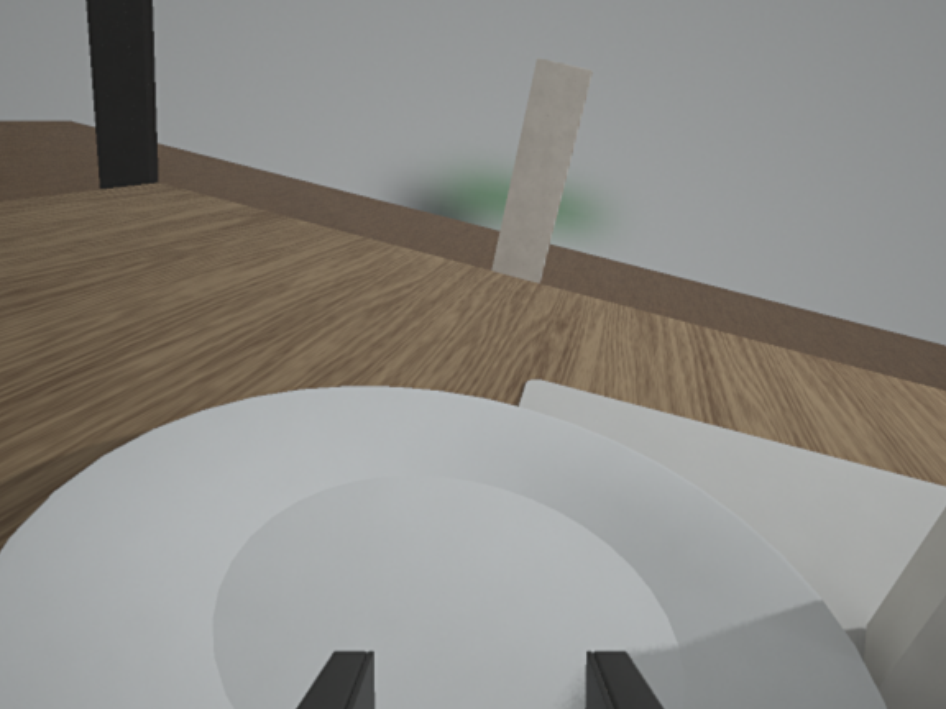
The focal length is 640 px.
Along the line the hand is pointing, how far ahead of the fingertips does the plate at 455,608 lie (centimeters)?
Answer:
8.0 centimeters
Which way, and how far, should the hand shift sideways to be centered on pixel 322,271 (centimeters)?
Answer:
left by 12.5 centimeters
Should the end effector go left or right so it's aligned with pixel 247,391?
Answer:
left
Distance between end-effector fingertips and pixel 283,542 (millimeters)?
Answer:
114 millimeters
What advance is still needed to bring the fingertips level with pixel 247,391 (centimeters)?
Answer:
19.5 centimeters
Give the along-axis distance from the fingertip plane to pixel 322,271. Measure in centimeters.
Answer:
39.9 centimeters
